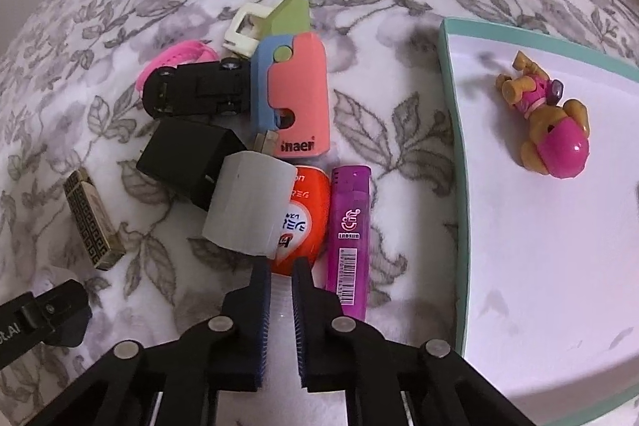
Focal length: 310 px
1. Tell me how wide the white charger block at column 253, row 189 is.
Approx. 3.5 cm
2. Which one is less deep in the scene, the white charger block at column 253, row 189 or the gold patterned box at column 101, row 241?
The white charger block
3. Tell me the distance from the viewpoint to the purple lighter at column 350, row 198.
Approx. 14.6 cm
